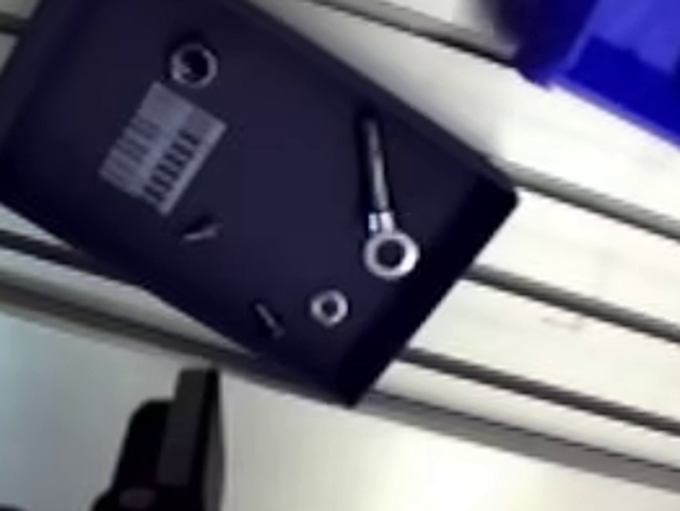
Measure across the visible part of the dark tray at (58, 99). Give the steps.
Real size ≈ 21.0 cm
Edges: (21, 33), (443, 299)
Size in the image = sqrt((443 - 21)^2 + (299 - 33)^2) = 499 px
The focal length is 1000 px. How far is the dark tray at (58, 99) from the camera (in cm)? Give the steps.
Distance = focal length * real size / size in the image = 1000 * 21.0 / 499 = 42.1 cm
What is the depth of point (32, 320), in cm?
45.6
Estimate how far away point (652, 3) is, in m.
0.397
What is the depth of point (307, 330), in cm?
46.2
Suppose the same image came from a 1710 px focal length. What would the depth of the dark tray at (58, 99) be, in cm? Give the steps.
Distance = focal length * real size / size in the image = 1710 * 21.0 / 499 = 72.0 cm
